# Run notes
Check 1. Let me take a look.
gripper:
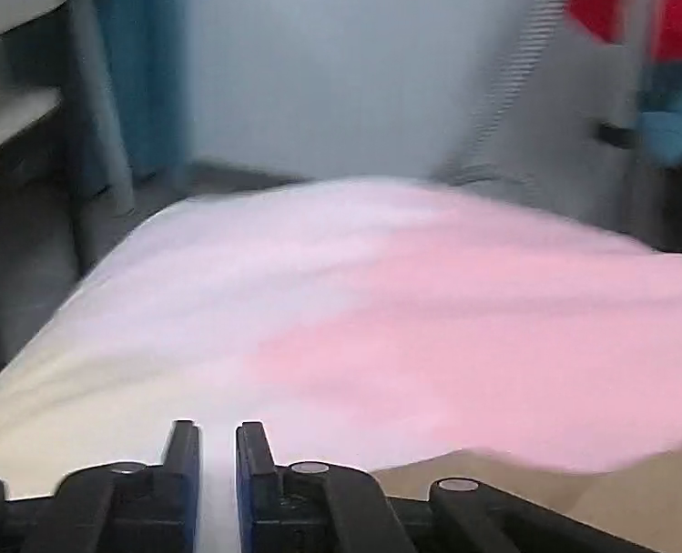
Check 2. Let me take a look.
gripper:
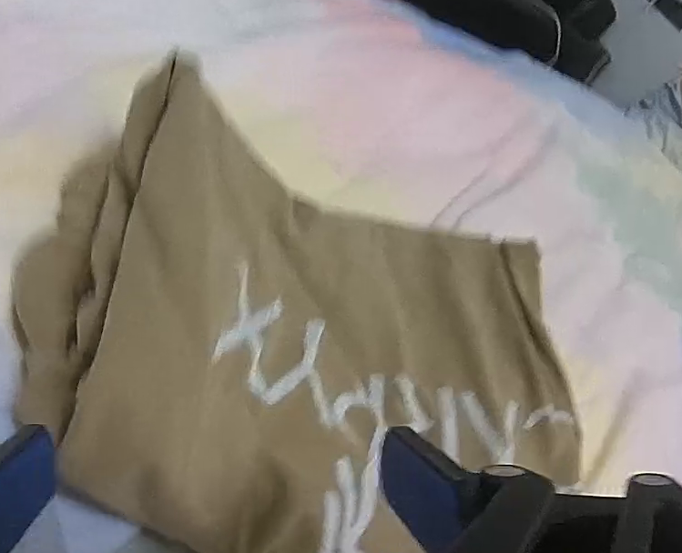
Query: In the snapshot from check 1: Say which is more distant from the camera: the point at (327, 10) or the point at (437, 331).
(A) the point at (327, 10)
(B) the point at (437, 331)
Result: A
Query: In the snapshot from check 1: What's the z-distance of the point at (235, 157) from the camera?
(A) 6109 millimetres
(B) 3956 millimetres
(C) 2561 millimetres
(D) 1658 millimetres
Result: D
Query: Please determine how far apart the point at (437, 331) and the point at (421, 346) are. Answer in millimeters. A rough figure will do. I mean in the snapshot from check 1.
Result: 11 millimetres.
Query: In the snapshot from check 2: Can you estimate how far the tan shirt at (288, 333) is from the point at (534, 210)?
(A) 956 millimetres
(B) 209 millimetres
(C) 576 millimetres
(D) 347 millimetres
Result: D
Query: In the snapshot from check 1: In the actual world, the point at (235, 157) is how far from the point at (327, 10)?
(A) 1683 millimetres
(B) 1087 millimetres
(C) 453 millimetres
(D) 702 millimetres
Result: C
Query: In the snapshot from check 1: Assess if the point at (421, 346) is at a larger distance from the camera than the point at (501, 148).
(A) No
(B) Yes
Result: A
